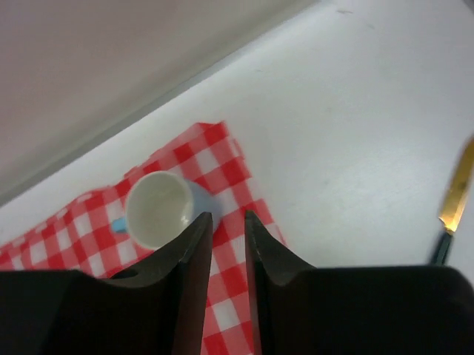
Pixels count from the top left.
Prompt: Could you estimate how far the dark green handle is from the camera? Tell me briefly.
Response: About 11.5 in.

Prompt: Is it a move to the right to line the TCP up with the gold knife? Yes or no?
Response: Yes

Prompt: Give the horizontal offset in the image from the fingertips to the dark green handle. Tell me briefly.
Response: 8.3 in to the right or so.

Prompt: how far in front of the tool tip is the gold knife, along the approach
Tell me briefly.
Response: Approximately 3.9 in.

